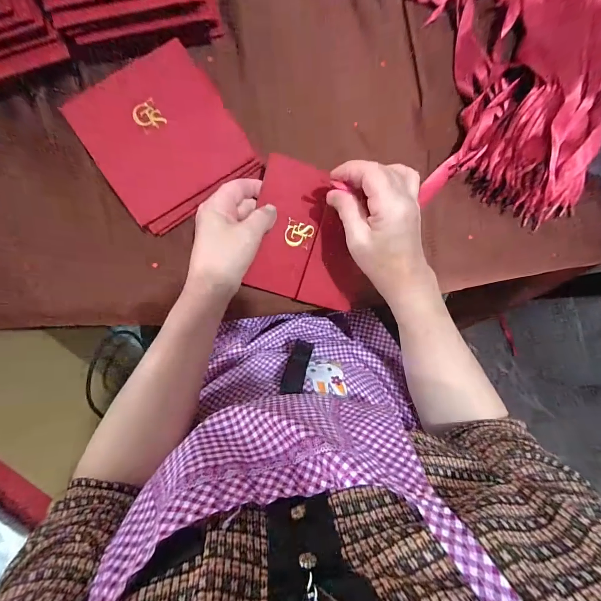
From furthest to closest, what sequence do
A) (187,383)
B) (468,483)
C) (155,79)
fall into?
(155,79), (187,383), (468,483)

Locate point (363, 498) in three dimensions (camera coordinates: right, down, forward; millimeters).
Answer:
(40, 127, 207)

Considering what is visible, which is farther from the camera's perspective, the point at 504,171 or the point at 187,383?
the point at 504,171

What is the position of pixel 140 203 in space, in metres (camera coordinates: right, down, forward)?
(-0.163, -0.099, 0.330)

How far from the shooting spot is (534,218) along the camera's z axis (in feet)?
1.294

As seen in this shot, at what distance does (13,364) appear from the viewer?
27.42 inches

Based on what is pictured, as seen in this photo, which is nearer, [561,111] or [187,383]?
[187,383]

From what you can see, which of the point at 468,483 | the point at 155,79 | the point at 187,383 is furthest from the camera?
the point at 155,79

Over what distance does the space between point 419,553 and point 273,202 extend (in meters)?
0.300

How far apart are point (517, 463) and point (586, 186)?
34.5 centimetres

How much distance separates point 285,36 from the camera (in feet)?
1.251

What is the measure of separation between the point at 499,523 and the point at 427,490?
0.038m

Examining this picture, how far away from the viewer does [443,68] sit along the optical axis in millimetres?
394

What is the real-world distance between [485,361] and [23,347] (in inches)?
45.92

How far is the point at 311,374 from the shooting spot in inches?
14.42

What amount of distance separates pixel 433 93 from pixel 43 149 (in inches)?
17.89

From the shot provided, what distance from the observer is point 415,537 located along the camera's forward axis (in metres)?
0.174

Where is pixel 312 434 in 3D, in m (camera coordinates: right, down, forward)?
(0.008, 0.090, 0.217)

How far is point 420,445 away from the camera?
0.815 feet

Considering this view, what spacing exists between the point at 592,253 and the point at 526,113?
189mm

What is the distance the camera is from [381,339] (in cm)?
43.0

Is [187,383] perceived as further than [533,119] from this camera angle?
No

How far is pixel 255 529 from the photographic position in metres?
0.188
